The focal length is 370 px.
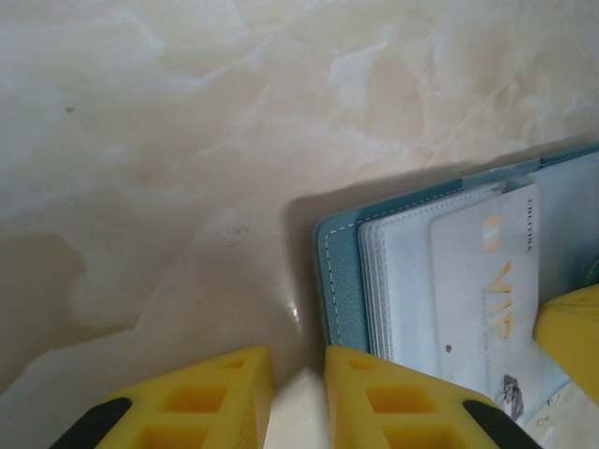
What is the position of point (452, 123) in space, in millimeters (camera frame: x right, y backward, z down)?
(50, -116, -33)

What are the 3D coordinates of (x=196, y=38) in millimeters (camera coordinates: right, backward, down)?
(-20, -76, -39)

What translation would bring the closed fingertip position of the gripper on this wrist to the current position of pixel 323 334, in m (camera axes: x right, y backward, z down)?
(0.007, -0.007, -0.005)

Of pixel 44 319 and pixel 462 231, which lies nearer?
pixel 44 319

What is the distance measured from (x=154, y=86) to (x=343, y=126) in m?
0.047

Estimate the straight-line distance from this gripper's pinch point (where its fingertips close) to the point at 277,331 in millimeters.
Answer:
9

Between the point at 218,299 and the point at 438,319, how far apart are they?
0.063m

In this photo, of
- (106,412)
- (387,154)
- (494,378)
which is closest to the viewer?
(106,412)

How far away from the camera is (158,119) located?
0.075 m

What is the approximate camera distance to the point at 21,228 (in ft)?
0.217

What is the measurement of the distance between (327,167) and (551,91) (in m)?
0.107

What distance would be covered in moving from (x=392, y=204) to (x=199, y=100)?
0.056m

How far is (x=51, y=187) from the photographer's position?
0.067 metres

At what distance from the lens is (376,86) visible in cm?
10.0

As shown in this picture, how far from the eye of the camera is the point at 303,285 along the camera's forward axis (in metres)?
0.096

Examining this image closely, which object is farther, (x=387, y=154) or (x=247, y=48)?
(x=387, y=154)

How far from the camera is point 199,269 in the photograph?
0.271 feet

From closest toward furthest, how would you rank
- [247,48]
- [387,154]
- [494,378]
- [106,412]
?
[106,412]
[247,48]
[387,154]
[494,378]

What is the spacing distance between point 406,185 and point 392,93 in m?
0.027

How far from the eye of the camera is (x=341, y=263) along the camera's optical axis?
0.091 metres

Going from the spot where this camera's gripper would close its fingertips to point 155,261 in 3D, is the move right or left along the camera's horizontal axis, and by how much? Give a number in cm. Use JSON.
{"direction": "left", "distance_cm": 3.0}

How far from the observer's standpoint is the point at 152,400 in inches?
2.47

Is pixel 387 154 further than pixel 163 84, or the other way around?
pixel 387 154

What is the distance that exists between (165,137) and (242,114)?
0.018 meters

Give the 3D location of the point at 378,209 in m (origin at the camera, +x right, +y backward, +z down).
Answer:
(0.023, -0.098, -0.005)

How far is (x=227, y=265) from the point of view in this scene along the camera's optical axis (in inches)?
3.37

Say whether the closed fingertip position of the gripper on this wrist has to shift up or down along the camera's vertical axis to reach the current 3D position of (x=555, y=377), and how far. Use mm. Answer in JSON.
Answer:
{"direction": "down", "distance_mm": 28}
